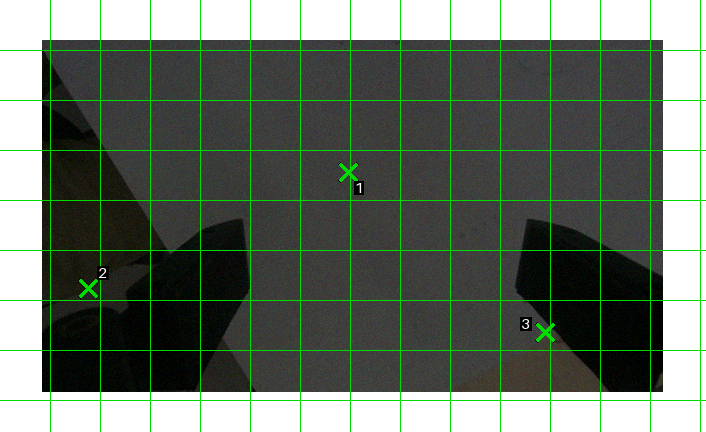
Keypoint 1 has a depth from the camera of 0.242 m.
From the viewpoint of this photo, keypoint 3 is 0.268 m away.
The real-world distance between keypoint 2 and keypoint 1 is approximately 0.359 m.
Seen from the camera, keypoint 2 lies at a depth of 0.376 m.
